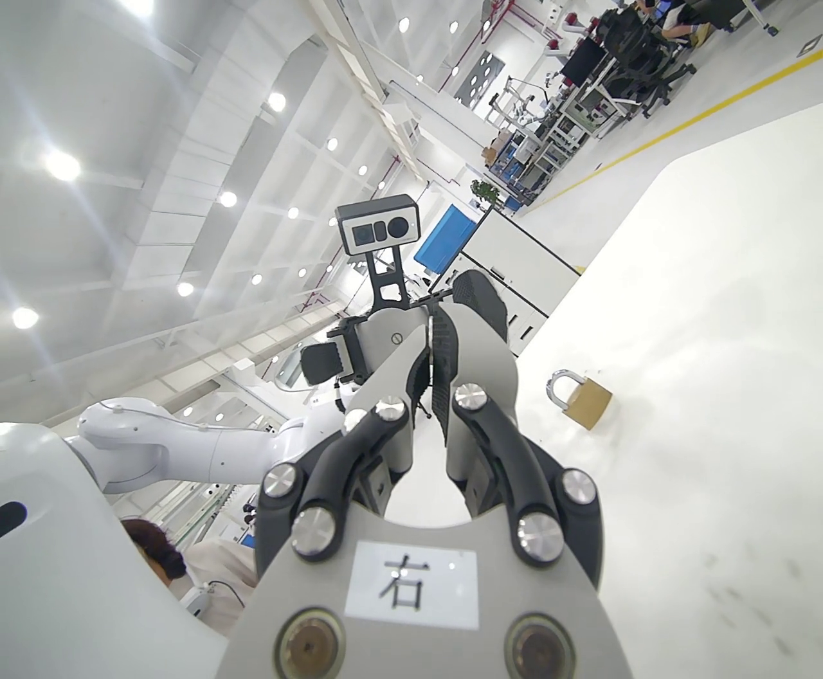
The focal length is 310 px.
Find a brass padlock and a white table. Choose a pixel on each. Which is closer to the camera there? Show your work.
Brass padlock: at (582, 400), depth ≈ 29.9 cm
White table: at (706, 290), depth ≈ 26.1 cm
Depths: 26.1 < 29.9
Closer: white table
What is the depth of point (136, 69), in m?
2.133
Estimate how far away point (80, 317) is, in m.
2.758
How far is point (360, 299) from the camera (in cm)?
584.2
